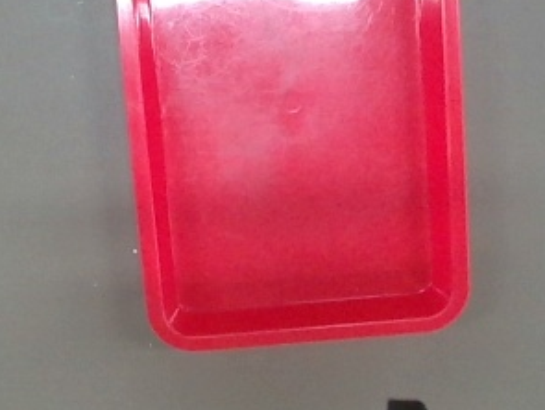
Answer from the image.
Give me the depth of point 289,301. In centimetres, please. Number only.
62.0
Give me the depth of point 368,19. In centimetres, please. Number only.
57.5
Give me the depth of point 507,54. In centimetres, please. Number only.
59.1
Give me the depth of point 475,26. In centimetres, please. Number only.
58.5
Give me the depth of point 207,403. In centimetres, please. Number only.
63.8
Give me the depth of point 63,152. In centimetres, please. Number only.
58.4
